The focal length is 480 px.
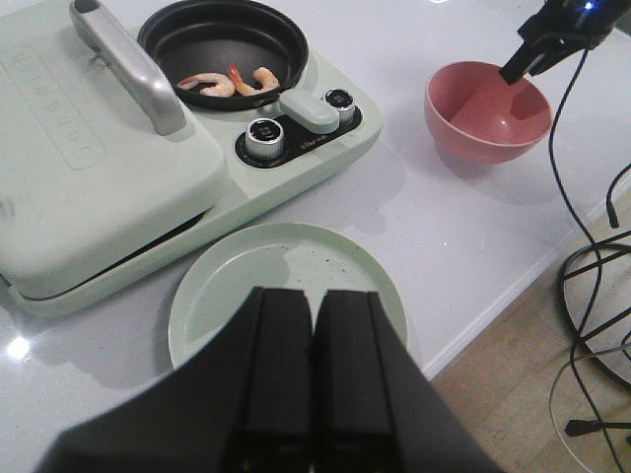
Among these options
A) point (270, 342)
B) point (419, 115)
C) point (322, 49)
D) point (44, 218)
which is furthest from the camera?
point (322, 49)

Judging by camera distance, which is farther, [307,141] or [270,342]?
[307,141]

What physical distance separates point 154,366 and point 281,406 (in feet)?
1.066

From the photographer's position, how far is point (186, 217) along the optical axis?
1.165 ft

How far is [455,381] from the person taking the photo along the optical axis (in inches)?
47.80

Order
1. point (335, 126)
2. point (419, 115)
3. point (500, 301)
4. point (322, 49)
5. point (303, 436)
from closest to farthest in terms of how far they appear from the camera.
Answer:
point (303, 436) → point (335, 126) → point (500, 301) → point (419, 115) → point (322, 49)

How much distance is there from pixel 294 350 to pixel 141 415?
30mm

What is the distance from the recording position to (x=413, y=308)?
42.1cm

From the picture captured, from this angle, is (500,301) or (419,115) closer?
(500,301)

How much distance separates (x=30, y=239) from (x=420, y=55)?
523mm

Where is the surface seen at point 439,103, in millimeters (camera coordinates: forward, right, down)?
(558, 141, -127)

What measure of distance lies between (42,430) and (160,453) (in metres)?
0.341

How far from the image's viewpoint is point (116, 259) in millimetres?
335

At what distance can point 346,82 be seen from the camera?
504 millimetres

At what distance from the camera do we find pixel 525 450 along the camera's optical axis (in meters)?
1.137

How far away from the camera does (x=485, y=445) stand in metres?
1.133

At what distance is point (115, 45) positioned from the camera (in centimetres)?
35.0

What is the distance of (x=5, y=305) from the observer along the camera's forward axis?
0.381 meters

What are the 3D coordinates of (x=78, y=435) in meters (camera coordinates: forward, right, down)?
(0.063, -0.031, 0.028)

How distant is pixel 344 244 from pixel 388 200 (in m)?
0.088

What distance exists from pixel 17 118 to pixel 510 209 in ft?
1.476

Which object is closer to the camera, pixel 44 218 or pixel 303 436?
pixel 303 436

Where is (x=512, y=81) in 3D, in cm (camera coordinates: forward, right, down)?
(50.8, 20.4, -13.9)
